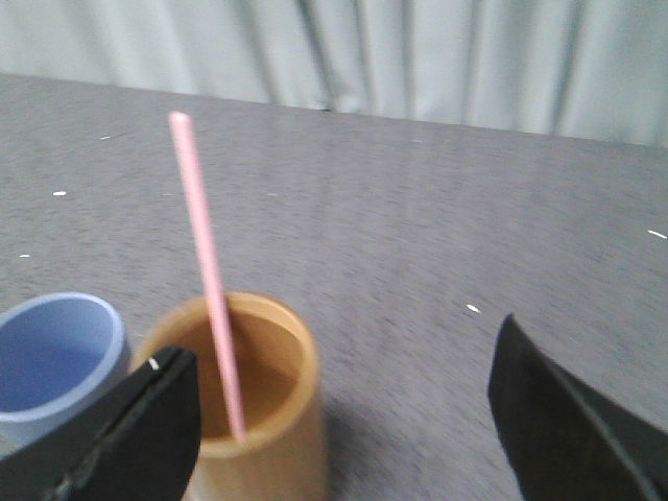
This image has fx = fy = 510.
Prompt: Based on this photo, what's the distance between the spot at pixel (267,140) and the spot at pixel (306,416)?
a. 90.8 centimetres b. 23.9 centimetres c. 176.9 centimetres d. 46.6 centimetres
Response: d. 46.6 centimetres

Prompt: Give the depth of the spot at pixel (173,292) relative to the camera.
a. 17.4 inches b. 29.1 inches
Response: a. 17.4 inches

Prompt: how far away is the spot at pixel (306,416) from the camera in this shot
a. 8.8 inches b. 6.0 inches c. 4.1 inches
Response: a. 8.8 inches

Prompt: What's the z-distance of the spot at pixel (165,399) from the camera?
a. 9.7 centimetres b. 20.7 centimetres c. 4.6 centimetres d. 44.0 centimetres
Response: a. 9.7 centimetres

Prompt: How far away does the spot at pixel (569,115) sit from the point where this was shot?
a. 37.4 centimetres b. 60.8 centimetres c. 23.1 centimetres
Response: b. 60.8 centimetres

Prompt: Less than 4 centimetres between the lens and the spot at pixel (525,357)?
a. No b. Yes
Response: a. No

